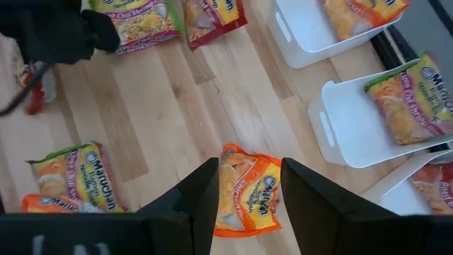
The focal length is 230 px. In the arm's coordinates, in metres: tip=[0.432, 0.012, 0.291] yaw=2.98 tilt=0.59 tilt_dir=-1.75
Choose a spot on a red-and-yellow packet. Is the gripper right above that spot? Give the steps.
Red-and-yellow packet: pixel (249, 200)
Where the gripper would land: (234, 178)
Offset right in the picture ≈ 0.024 m
Offset up in the picture ≈ -0.034 m
Picture right, in the arm's axes = (cos(yaw), sin(yaw)) = (cos(2.98), sin(2.98)) = (-0.987, 0.161)
Picture up, in the arm's axes = (-sin(yaw), cos(yaw)) = (-0.161, -0.987)
Move = offset right × picture right + offset up × picture up = 0.024 × (-0.987, 0.161) + (-0.034) × (-0.161, -0.987) = (-0.018, 0.037) m
Goal = tip + move = (0.432, 0.012) + (-0.018, 0.037) = (0.414, 0.049) m
Distance to move = √((-0.018)² + 0.037²) = 0.041 m
Lined up (within 0.02 m)? 0.041 ≥ 0.02, so no
